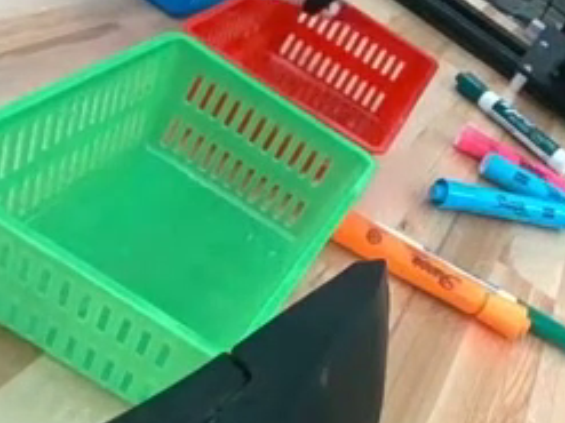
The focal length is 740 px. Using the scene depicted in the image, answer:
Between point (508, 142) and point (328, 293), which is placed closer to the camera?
point (328, 293)

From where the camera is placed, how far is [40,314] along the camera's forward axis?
258mm

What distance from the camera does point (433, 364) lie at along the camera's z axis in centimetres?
34.8

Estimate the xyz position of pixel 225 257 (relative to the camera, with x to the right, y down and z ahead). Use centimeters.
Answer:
(-2.3, 2.0, 34.6)

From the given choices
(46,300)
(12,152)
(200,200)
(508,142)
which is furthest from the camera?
(508,142)

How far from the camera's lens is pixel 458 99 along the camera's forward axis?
590 millimetres

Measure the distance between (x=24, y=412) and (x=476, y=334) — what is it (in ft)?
0.694

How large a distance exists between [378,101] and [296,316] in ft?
1.364

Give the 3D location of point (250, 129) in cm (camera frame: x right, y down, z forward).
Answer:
(-1.3, -3.9, 35.7)

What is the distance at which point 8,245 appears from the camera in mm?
240

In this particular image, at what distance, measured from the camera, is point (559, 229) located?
1.637ft

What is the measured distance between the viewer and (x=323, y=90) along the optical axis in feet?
1.623

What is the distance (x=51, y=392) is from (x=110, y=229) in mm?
80

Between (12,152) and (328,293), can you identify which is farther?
(12,152)

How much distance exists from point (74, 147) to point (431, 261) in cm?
17.5

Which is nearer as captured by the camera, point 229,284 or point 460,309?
point 229,284

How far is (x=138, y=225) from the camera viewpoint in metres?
0.340

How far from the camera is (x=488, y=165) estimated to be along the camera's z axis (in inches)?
19.71

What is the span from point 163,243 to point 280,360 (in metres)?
0.266

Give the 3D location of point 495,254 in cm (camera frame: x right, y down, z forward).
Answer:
(13.0, 2.7, 44.1)

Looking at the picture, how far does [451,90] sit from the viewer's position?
0.598 m

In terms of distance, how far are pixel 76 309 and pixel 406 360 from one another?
0.158 meters

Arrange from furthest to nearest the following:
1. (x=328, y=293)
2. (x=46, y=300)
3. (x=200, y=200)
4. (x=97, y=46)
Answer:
(x=97, y=46), (x=200, y=200), (x=46, y=300), (x=328, y=293)
